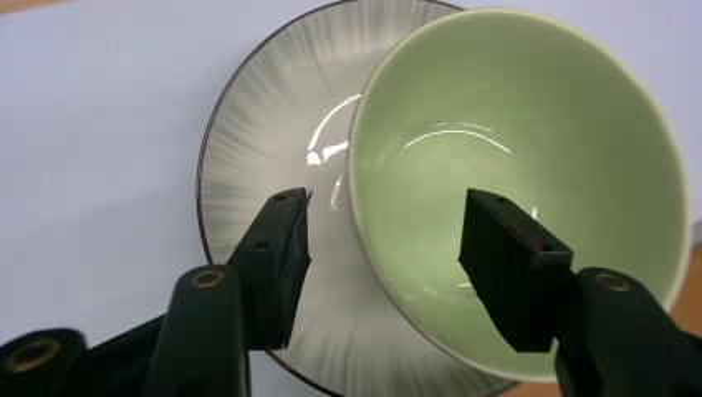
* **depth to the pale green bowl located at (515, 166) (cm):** 18.5
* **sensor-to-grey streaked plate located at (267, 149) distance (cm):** 16.6
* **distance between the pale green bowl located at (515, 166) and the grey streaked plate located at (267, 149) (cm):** 12.5
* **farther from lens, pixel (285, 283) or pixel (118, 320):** pixel (118, 320)
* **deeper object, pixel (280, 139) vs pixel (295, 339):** pixel (280, 139)
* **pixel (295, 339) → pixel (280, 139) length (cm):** 8.9
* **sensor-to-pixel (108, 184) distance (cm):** 16.1
